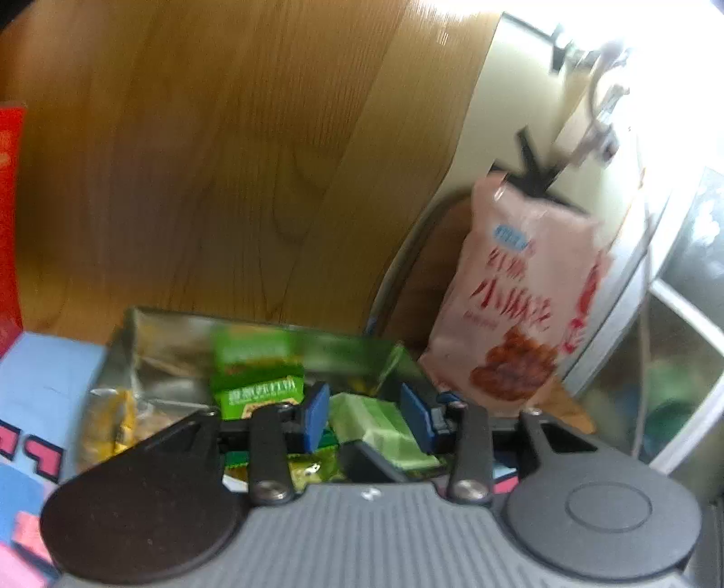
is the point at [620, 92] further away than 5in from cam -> Yes
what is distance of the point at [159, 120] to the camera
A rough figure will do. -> 7in
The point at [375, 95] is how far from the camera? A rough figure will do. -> 8in
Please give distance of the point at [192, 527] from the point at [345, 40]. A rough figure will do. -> 11in
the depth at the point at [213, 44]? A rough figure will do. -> 6in
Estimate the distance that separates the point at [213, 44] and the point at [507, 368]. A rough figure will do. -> 15in
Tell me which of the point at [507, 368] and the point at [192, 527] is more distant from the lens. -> The point at [507, 368]
